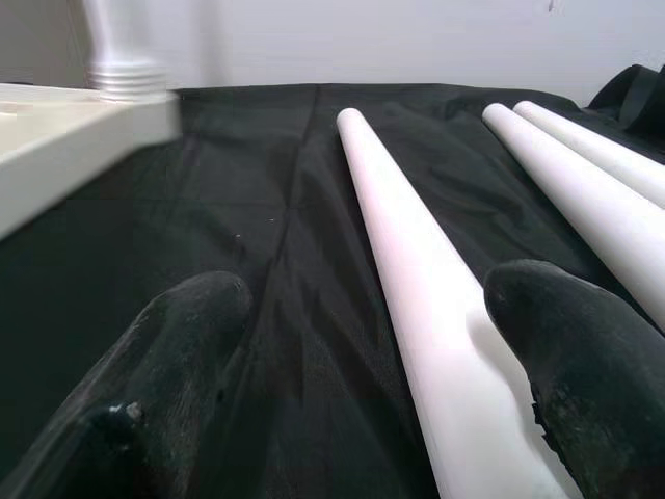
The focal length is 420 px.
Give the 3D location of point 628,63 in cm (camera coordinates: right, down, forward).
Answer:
(36.3, -22.1, 51.6)

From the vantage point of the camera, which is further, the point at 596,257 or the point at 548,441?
the point at 596,257

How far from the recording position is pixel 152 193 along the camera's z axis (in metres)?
0.302

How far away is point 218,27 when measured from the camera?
19.83 inches

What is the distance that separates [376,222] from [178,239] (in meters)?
0.121

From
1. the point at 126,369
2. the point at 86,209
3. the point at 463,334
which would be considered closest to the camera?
the point at 126,369

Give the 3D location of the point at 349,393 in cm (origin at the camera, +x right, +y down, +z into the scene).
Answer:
(0.6, 5.3, 14.7)

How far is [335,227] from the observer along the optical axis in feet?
0.799

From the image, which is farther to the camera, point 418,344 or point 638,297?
point 638,297

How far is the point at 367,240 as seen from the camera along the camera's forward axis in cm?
22.9

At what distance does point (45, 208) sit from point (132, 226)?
6.7 centimetres

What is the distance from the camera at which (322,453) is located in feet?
0.418

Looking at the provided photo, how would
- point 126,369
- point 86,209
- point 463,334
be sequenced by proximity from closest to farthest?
point 126,369, point 463,334, point 86,209

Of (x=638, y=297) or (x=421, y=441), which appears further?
(x=638, y=297)

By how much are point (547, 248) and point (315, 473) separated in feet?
0.586

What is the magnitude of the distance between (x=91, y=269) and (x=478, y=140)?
0.314m

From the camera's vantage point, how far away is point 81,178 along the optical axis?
1.006 feet

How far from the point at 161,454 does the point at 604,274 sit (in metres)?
0.215

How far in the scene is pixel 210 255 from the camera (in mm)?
229

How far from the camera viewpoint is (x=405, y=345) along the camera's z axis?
0.137 meters

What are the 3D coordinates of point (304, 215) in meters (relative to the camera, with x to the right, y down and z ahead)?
(-0.018, -0.017, 0.260)

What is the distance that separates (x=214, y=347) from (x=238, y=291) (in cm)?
1.8

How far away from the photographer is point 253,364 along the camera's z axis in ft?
0.517
